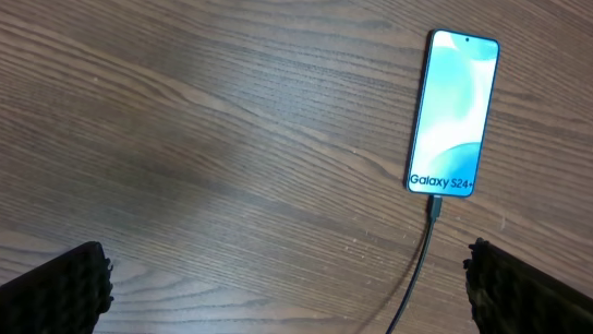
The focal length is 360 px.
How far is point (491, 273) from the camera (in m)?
0.085
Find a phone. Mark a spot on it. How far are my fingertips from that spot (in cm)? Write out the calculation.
Where the fingertips would meet: at (275, 263), depth ~ 9.5 cm
Phone: at (455, 112), depth ~ 34.2 cm
Forward = object depth - fingertip depth = 34.2 - 9.5 = 24.7 cm
Right of the fingertips ~ 17.2 cm
Down from the fingertips ~ -5.8 cm
Distance = sqrt(forward**2 + right**2 + down**2) = sqrt(24.7**2 + 17.2**2 + (-5.8)**2) = 30.7 cm
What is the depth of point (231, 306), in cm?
32.9
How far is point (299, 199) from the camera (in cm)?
32.9
